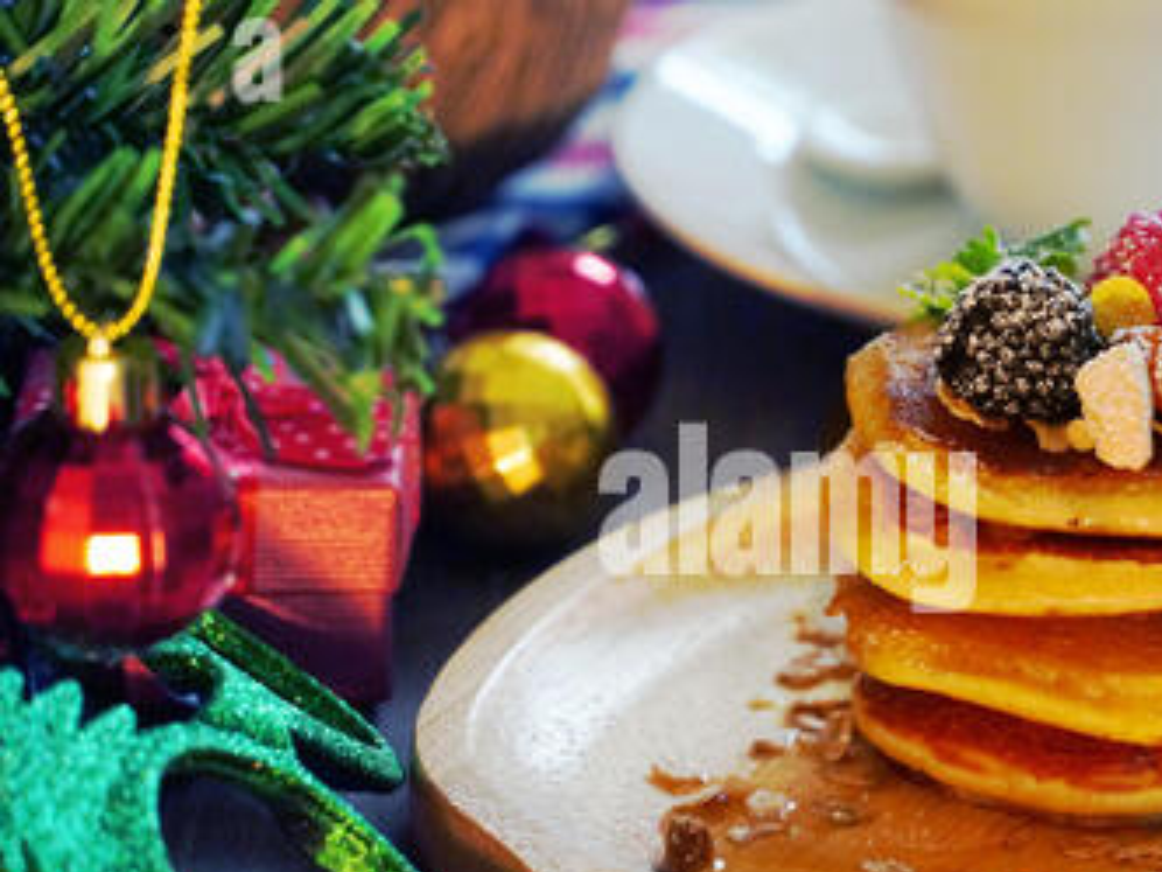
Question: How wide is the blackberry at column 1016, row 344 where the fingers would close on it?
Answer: 23mm

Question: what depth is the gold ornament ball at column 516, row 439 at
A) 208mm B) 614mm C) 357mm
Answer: B

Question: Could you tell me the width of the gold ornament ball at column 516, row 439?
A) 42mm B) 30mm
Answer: A

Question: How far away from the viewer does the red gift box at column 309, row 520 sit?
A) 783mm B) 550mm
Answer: B

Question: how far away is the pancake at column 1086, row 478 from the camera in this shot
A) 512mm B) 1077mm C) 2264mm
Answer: A

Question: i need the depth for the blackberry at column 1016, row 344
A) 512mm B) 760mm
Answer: A

